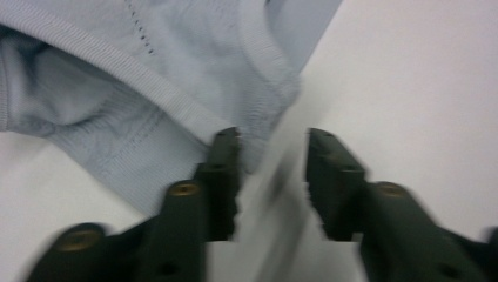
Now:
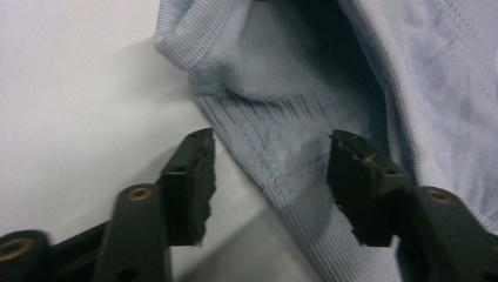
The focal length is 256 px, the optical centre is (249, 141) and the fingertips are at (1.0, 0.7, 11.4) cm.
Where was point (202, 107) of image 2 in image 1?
[57, 143]
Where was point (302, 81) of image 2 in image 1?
[103, 90]
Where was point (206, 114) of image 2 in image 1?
[63, 146]
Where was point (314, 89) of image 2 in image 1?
[114, 91]
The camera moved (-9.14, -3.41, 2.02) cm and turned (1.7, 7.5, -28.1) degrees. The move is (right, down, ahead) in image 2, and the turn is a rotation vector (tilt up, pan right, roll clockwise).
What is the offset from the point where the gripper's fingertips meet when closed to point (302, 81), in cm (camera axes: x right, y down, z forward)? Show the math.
Same point in image 1: (103, 90)
Lens distortion: small
Without the rotation = (103, 90) rotated by (-1.7, -7.5, 28.1) degrees = (102, 19)
Parallax in x = 102 - 302 = -200 px
Pixels from centre = 102 - 249 = -147 px
Depth = (focal length × move right - pixels from centre × move ahead) / parallax = (256 × (-9.14) - (-147) × 2.02) / (-200) = (-2339.84 - (-296.94)) / (-200) = -2042.9 / (-200) = 10.2 cm
Right of the camera = (x - centre x) × depth / focal length = (302 - 249) × 10.2 / 256 = 2.1 cm
Down from the camera = (y - centre y) × depth / focal length = (81 - 141) × 10.2 / 256 = -2.4 cm
Offset = (right, down, depth) - fingertips = (2.1, -2.4, 10.2) - (1.0, 0.7, 11.4) = (1.1, -3.1, -1.2) cm
Between the fingers? no
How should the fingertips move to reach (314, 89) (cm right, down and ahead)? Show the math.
Same point in image 1: (114, 91)
Lens distortion: small
Without the rotation = (114, 91) rotated by (-1.7, -7.5, 28.1) degrees = (112, 26)
Parallax in x = 112 - 314 = -202 px
Pixels from centre = 112 - 249 = -137 px
Depth = (focal length × move right - pixels from centre × move ahead) / parallax = (256 × (-9.14) - (-137) × 2.02) / (-202) = (-2339.84 - (-276.74)) / (-202) = -2063.1 / (-202) = 10.2 cm
Right of the camera = (x - centre x) × depth / focal length = (314 - 249) × 10.2 / 256 = 2.6 cm
Down from the camera = (y - centre y) × depth / focal length = (89 - 141) × 10.2 / 256 = -2.1 cm
Offset = (right, down, depth) - fingertips = (2.6, -2.1, 10.2) - (1.0, 0.7, 11.4) = (1.6, -2.8, -1.2) cm
Between the fingers? no
